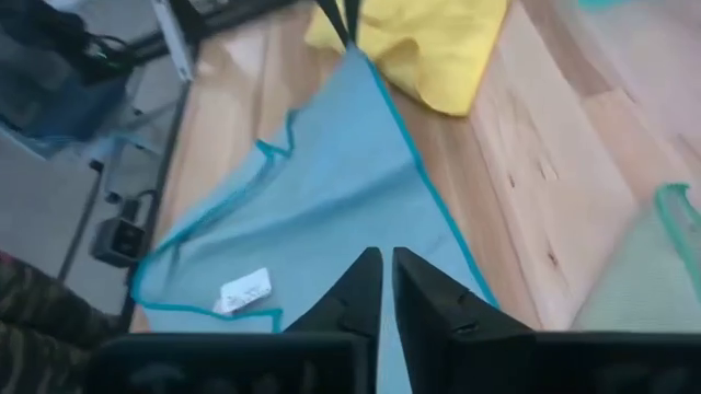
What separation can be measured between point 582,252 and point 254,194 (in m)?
0.329

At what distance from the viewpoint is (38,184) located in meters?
2.279

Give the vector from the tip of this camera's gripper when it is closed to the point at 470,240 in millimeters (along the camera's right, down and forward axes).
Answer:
(92, 16, 196)

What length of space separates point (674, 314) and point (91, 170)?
2641mm

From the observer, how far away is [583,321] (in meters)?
0.245

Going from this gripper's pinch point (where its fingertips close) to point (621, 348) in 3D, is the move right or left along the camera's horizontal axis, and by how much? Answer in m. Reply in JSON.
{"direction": "right", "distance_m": 0.016}

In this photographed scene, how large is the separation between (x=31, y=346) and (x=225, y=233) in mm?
839

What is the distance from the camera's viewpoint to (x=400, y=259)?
9.7cm

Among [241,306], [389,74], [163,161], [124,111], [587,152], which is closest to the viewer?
[587,152]

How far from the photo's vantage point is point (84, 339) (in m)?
0.970

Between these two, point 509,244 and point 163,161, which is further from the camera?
point 163,161

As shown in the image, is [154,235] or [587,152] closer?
[587,152]

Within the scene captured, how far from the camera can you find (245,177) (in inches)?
17.14

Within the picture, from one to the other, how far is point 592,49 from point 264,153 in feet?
1.233

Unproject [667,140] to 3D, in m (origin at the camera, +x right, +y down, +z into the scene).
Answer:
(0.260, -0.049, 0.290)

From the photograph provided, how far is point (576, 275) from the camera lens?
26.5 centimetres

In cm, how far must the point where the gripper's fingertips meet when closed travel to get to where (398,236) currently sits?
22.3

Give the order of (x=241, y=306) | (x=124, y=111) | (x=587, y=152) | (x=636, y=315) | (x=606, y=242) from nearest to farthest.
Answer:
(x=636, y=315) < (x=606, y=242) < (x=587, y=152) < (x=241, y=306) < (x=124, y=111)

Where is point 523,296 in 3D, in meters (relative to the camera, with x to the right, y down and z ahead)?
(0.131, 0.073, 0.270)

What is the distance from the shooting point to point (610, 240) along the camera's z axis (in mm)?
268

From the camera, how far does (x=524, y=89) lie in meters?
0.363

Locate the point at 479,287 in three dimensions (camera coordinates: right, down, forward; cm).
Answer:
(10.2, 6.9, 28.2)

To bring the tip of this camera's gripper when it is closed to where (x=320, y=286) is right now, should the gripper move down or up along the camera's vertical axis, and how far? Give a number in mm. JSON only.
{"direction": "down", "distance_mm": 61}

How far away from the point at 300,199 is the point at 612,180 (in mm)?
288

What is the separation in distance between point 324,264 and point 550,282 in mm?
191

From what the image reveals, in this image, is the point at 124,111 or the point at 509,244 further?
the point at 124,111

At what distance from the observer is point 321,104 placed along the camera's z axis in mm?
454
